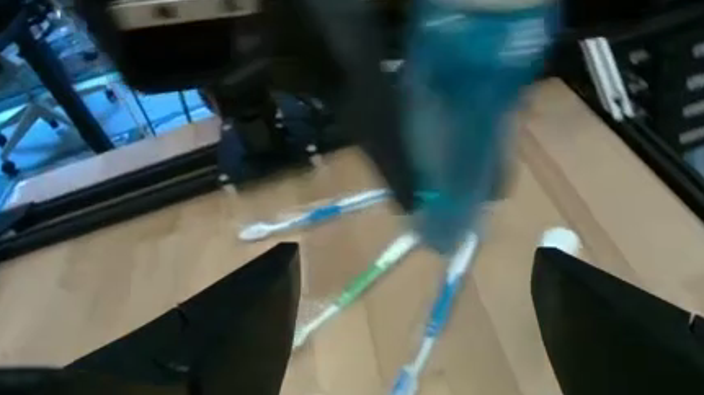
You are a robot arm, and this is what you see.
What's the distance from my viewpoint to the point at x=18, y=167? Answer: I'd estimate 109.1 inches.
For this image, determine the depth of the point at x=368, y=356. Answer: Its depth is about 16.5 inches.
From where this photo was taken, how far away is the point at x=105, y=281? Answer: 22.7 inches from the camera.
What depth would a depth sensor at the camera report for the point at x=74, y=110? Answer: It's about 85.7 inches away.
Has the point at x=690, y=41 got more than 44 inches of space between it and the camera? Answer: No.
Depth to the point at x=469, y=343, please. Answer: 15.8 inches.
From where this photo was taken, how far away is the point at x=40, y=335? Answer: Close to 21.4 inches.
